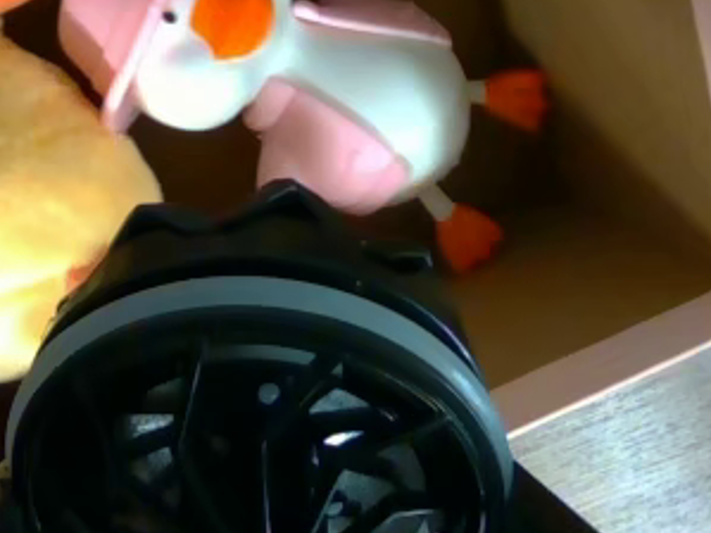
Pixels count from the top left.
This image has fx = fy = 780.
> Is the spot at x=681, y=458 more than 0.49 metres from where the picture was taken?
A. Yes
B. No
B
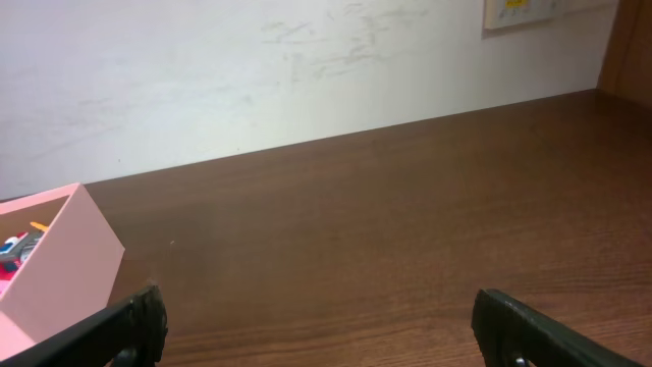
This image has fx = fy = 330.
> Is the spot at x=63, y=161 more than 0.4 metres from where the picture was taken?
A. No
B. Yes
B
